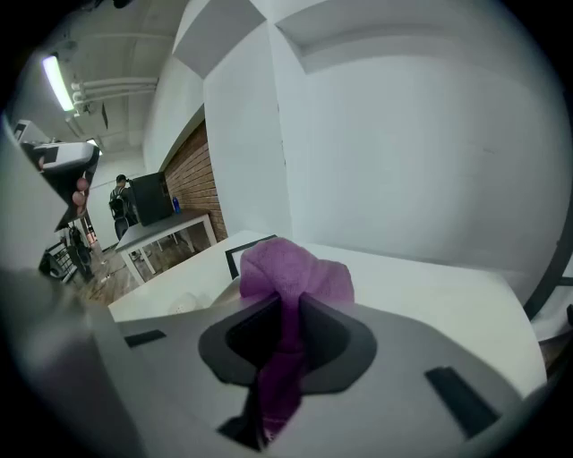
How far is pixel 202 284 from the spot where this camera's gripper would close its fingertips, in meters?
0.24

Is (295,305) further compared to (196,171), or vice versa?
(196,171)

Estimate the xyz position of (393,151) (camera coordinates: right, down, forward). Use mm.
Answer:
(310, -224, 312)

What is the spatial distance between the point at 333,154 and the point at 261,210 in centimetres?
31.1

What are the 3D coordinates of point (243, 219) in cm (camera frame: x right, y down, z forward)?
(-17.8, -2.8, 51.9)

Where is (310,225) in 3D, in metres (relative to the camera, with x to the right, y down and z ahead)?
(0.066, -0.002, 0.416)

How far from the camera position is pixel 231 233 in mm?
631

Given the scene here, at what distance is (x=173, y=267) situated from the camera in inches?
11.73

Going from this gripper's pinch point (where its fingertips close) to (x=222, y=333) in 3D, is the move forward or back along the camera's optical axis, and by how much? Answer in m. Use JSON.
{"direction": "back", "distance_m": 0.058}

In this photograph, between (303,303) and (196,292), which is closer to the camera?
(303,303)

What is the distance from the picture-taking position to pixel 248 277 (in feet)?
0.35

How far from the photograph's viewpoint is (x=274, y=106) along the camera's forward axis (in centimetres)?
27.3

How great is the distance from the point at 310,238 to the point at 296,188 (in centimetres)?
15.7

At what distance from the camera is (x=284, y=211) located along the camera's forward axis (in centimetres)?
38.4

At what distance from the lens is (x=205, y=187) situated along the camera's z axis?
41.28 inches

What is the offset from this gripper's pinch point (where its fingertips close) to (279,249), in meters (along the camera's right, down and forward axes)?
(-0.001, -0.034, 0.004)

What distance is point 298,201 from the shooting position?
1.291 feet

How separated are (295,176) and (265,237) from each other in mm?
199

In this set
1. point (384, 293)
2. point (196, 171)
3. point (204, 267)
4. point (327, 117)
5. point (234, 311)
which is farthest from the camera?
point (196, 171)

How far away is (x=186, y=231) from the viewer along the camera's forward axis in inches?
74.44

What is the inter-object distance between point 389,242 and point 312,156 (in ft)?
1.34

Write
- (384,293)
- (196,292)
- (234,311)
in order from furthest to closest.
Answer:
1. (196,292)
2. (384,293)
3. (234,311)

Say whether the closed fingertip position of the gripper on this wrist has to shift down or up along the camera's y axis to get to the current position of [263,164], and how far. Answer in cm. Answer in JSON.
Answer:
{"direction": "up", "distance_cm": 23.1}

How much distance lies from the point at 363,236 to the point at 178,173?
2.02 m

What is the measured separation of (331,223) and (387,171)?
256 millimetres

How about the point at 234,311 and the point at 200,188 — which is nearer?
the point at 234,311

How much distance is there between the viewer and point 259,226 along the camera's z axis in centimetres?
47.6
